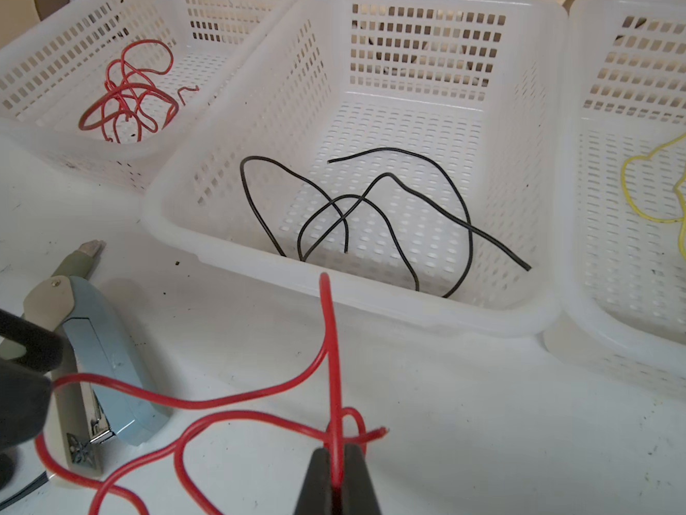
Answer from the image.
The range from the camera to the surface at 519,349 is 0.27 meters.
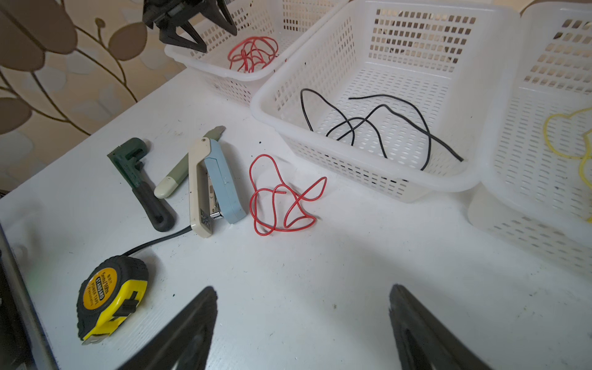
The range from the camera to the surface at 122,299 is 0.23 meters.
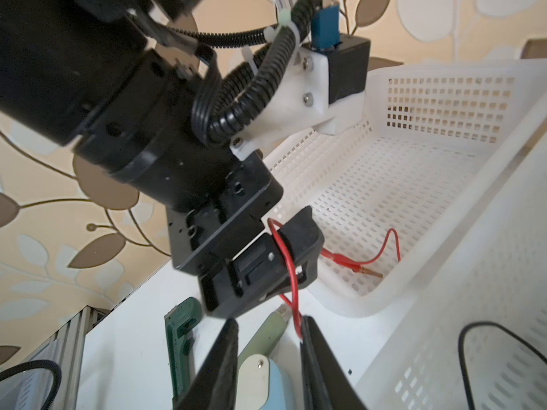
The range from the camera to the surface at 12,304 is 0.44 meters.
